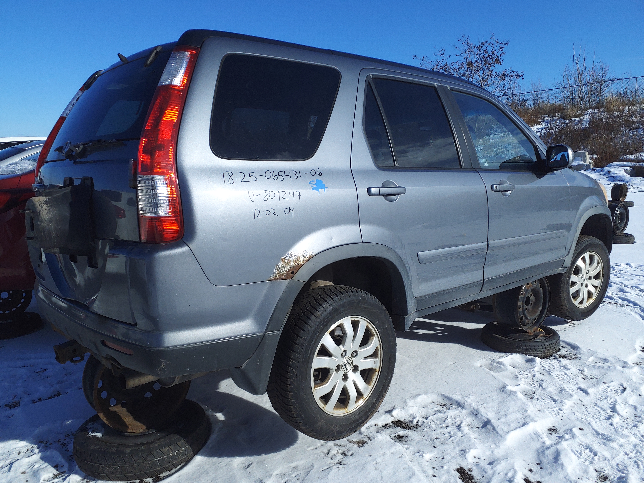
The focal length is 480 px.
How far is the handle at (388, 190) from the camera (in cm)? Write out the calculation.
Edges: (367, 191), (405, 191)
Actual size ~ 17.6 cm
Apparent size = 405 - 367 = 38 px
Distance from the camera = focal length * actual size / apparent size = 480 * 17.6 / 38 = 222.3 cm
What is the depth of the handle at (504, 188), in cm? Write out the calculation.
Edges: (490, 188), (514, 187)
Actual size ~ 14.1 cm
Apparent size = sqrt((514 - 490)**2 + (188 - 187)**2) = 24 px
Distance from the camera = focal length * actual size / apparent size = 480 * 14.1 / 24 = 282.0 cm
